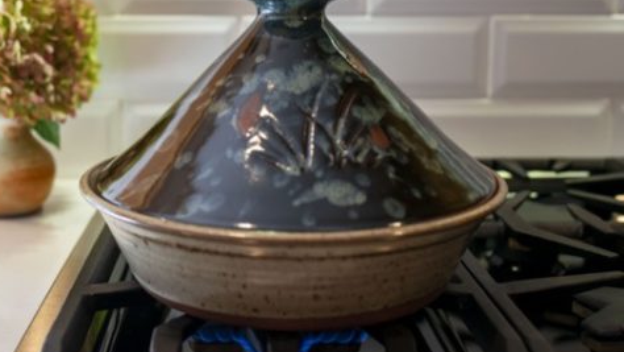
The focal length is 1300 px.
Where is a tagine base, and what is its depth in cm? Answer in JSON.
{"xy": [303, 322], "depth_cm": 91.4}
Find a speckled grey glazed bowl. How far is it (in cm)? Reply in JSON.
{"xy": [295, 185], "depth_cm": 92.1}
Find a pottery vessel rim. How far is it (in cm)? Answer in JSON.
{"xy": [292, 237], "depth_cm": 88.0}
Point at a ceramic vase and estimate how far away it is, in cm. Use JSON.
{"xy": [7, 169], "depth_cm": 131.9}
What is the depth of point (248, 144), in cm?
94.7
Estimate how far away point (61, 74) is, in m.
1.309
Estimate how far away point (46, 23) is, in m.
1.288
